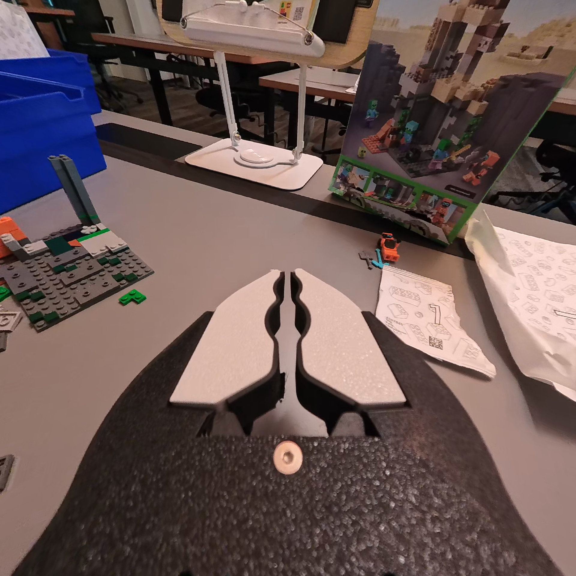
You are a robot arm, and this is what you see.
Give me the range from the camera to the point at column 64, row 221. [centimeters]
29.1 cm
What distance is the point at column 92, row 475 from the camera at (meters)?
0.050 m
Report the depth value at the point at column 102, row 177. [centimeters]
37.3 cm
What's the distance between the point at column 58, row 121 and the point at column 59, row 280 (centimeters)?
23.7 cm
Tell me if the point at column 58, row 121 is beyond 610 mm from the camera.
no
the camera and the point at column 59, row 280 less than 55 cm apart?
yes
